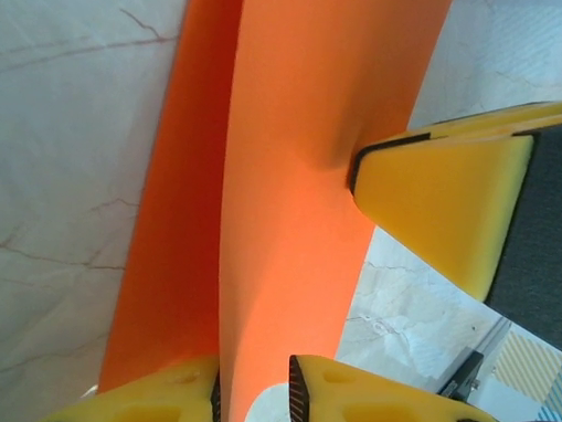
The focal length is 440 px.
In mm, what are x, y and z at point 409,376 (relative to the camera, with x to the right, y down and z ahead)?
(83, 107, 285)

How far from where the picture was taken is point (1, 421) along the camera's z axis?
0.231 feet

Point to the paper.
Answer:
[329,80]

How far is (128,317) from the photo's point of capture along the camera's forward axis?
8.4 cm

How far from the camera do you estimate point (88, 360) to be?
0.08 metres

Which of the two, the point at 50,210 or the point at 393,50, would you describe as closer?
the point at 50,210

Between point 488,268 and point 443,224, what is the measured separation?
1.3cm

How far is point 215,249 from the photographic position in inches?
3.73

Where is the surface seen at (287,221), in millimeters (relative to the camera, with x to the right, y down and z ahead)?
(2, 3, 110)

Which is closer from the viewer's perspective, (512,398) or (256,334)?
(256,334)

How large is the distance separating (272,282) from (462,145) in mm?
56

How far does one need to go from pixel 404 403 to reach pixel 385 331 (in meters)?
0.15

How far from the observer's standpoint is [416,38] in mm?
132

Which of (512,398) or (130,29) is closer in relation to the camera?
(130,29)

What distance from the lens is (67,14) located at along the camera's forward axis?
0.188 feet

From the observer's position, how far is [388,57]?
12.3cm

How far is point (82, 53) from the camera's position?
0.198 ft

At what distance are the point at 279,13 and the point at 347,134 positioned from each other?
0.140 ft
